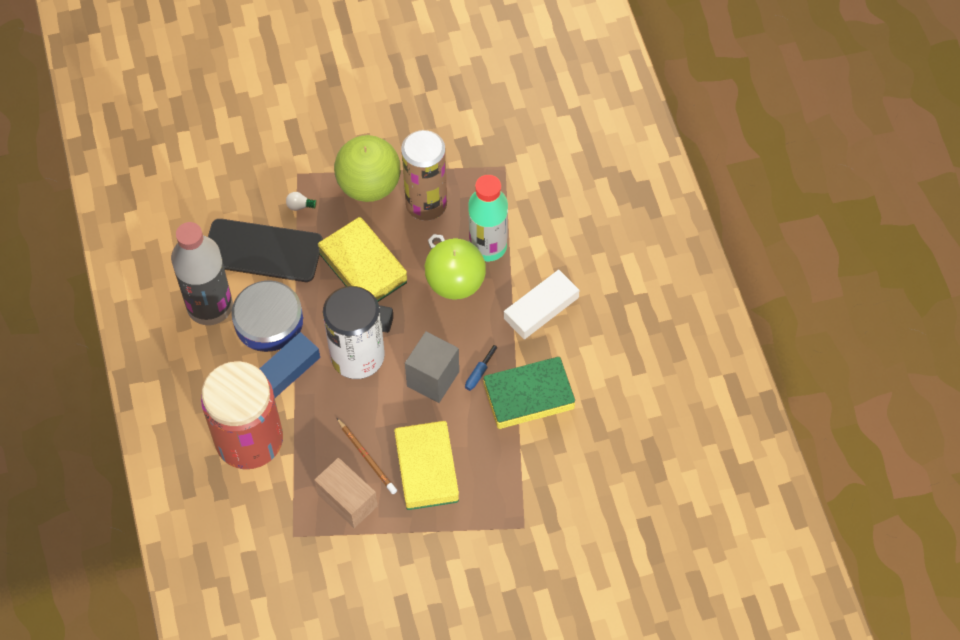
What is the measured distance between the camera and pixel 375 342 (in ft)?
6.849

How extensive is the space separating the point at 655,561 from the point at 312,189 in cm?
65.4

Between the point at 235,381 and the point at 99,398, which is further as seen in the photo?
the point at 99,398

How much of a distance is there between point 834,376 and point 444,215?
3.556 ft

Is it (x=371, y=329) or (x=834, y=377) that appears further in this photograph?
(x=834, y=377)

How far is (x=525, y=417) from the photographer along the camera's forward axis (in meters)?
2.107

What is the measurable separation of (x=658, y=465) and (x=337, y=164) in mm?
550

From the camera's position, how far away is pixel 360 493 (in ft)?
6.667

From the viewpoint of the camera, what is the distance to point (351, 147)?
87.25 inches

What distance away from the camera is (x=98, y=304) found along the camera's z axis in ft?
7.212

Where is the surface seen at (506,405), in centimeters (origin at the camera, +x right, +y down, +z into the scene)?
(3.1, 10.2, 210.5)

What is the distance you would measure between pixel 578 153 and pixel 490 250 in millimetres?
199

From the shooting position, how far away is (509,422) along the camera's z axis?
2107mm

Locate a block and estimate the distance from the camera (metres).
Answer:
[432, 367], 2.083 metres

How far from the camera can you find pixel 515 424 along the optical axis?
6.946ft

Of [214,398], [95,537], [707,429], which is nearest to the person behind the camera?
[214,398]

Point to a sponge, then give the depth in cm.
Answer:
(529,392), 211.3 cm

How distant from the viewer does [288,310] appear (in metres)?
2.153

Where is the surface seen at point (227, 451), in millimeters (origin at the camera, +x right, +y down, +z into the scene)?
(-292, 152, 2051)
